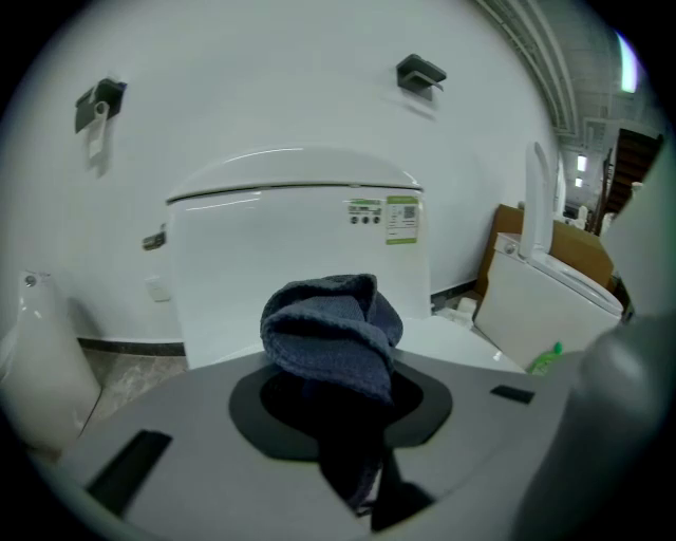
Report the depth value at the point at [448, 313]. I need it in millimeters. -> 766 mm.
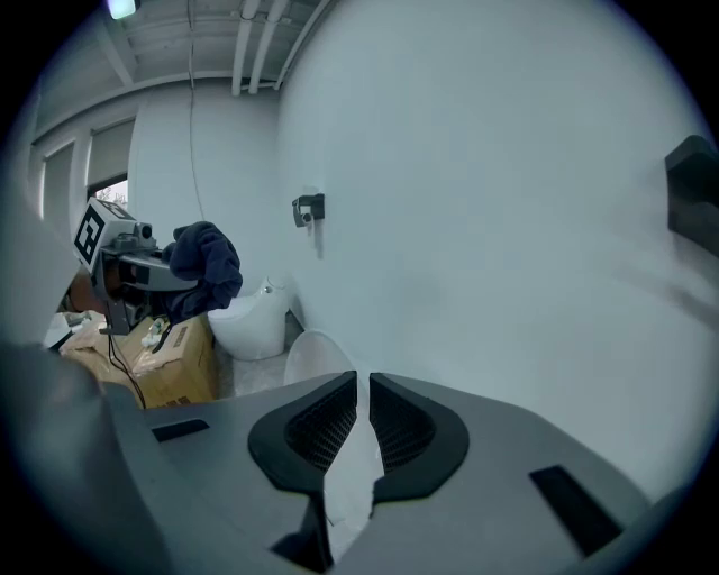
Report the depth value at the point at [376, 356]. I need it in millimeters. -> 598 mm.
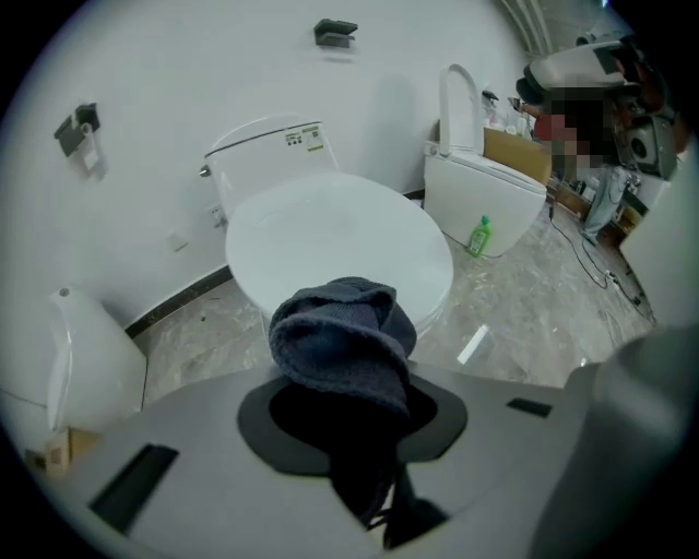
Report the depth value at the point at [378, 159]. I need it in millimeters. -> 870 mm.
